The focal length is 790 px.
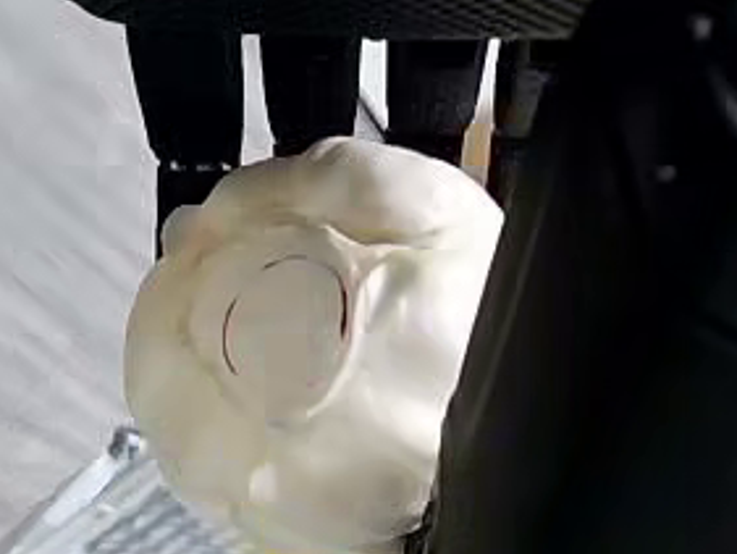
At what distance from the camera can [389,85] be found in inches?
5.46

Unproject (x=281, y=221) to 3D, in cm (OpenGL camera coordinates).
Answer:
(-1.2, 0.8, -11.5)

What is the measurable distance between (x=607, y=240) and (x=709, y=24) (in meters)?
0.015

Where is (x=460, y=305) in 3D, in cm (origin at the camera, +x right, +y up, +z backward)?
(1.3, -0.4, -10.8)

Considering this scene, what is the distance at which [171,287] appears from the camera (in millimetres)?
120

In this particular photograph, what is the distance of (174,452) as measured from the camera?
11.4cm

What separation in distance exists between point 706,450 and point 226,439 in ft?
0.242

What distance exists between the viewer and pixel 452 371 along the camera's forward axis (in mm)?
105

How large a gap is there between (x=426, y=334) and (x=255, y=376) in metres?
0.024

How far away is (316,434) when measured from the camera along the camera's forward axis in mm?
107

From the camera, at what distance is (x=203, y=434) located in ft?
0.367

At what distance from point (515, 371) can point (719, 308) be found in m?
0.017

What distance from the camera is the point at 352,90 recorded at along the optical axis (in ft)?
0.457

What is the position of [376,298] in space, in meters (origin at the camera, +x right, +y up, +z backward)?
(0.001, -0.003, -0.107)

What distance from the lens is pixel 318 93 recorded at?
135 millimetres

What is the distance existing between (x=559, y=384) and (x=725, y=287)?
14 mm

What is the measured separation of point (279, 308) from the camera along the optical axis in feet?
0.361
